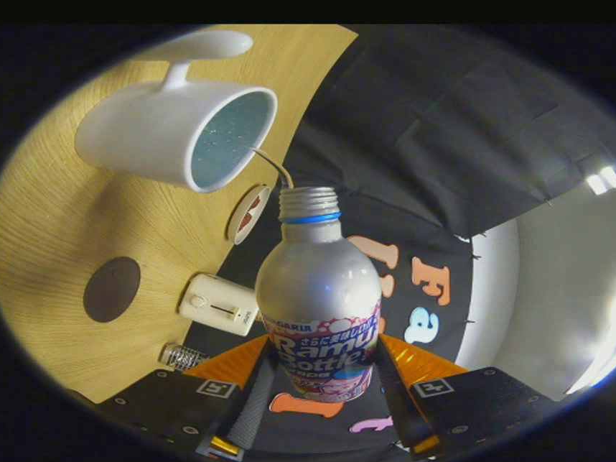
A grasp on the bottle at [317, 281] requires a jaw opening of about 59 millimetres.
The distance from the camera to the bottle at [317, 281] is 96 millimetres.
